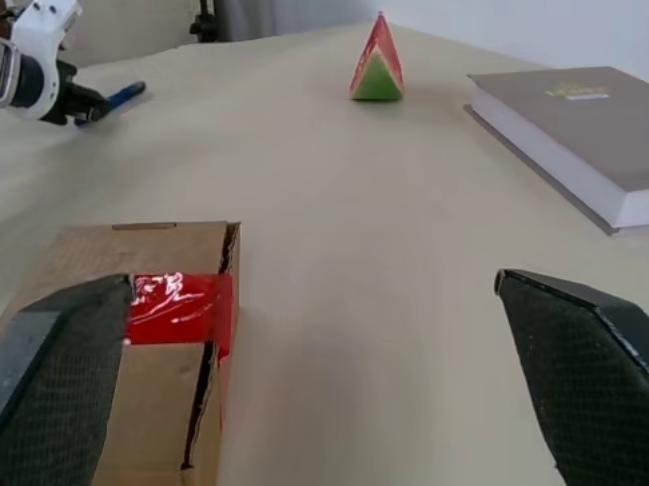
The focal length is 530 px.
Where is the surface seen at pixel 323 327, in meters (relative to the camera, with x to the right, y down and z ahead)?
(-0.001, 0.046, 0.287)

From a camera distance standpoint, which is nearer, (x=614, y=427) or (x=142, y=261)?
(x=614, y=427)

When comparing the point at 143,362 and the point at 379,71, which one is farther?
the point at 379,71

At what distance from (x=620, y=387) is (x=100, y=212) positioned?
392 mm

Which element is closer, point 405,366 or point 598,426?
point 598,426

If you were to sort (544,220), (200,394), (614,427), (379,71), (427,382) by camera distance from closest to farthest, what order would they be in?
1. (614,427)
2. (200,394)
3. (427,382)
4. (544,220)
5. (379,71)

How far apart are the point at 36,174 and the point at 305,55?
461 mm

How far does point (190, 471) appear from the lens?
15.2 cm

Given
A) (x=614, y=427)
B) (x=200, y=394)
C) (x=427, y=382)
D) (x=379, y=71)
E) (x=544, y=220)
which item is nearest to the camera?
(x=614, y=427)

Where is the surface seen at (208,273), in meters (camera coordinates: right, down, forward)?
(-0.051, 0.013, 0.231)

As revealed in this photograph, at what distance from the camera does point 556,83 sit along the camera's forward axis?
0.547 metres

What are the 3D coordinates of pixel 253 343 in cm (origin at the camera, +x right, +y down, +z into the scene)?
(-3.8, 5.3, 27.5)

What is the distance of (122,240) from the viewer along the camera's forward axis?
0.826 ft

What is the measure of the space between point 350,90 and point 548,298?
589mm

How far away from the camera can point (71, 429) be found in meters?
0.072

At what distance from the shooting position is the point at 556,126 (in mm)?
453

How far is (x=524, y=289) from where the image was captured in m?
0.094

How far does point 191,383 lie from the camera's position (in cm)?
17.8

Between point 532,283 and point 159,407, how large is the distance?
0.127 metres

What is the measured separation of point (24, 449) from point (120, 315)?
0.121 ft

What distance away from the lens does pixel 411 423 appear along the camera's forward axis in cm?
23.5

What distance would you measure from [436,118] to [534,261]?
25.8 cm

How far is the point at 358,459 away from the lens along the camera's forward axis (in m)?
0.219
